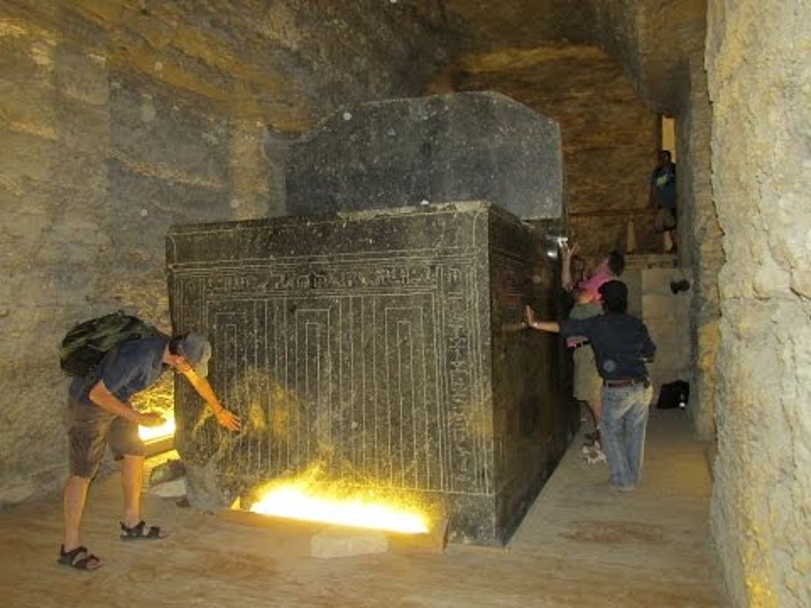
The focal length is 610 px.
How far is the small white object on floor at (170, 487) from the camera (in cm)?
348.0
